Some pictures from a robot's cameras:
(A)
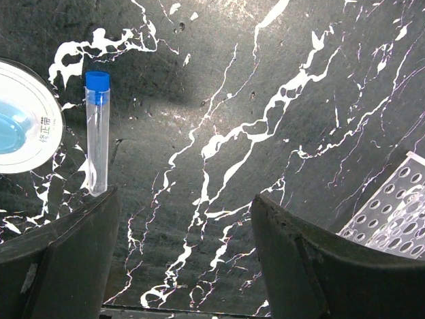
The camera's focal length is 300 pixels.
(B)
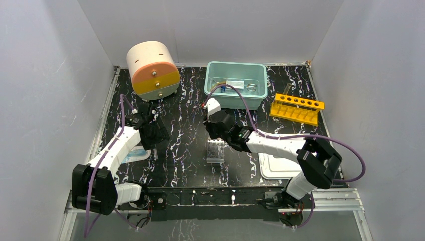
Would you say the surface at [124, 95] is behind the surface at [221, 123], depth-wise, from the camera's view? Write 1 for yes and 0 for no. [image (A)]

0

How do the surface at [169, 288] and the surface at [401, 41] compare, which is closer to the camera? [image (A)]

The surface at [401, 41].

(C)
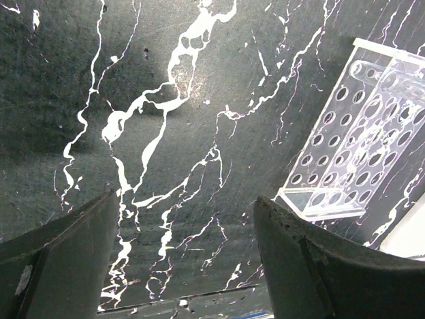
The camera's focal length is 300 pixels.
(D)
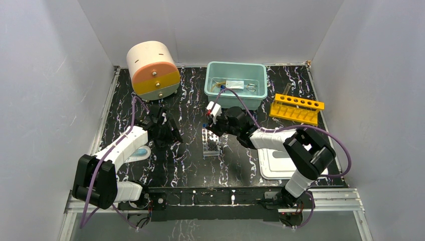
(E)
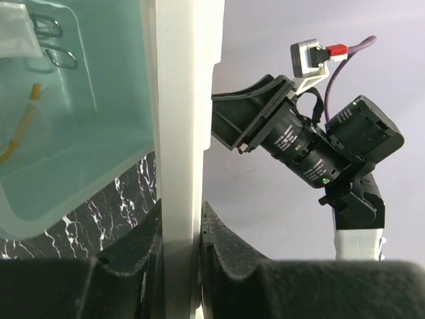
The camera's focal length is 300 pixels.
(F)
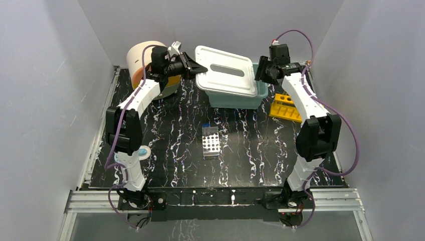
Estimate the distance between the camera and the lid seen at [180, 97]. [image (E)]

7.4 cm.

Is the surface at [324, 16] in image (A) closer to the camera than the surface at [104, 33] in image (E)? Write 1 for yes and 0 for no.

1

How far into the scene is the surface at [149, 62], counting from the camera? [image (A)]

16.9 cm.

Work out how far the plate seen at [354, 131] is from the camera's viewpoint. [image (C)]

25.8 cm.

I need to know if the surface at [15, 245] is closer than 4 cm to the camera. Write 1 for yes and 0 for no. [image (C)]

0

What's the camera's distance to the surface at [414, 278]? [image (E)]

3.5 cm.

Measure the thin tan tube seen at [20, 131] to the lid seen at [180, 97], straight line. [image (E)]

35.1 cm.

